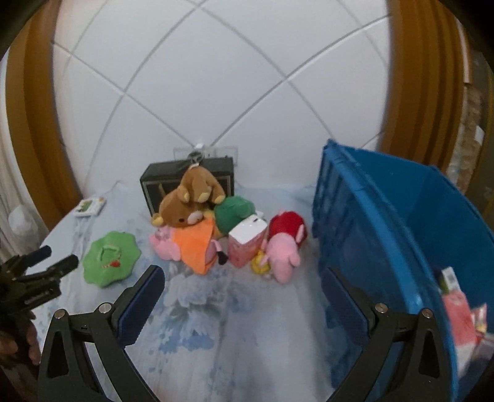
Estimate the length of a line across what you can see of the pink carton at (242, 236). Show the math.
Physical size ≈ 8.1 cm
Edge pixels: (232, 228), (258, 250)
Apparent size = sqrt((258 - 232)^2 + (250 - 228)^2) = 34 px
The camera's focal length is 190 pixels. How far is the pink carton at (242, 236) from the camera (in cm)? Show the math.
Distance = focal length * physical size / apparent size = 190 * 8.1 / 34 = 45.3 cm
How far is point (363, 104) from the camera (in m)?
0.541
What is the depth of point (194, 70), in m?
0.485
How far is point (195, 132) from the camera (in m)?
0.625
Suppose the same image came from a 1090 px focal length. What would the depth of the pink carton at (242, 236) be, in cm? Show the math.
Distance = focal length * physical size / apparent size = 1090 * 8.1 / 34 = 259.7 cm
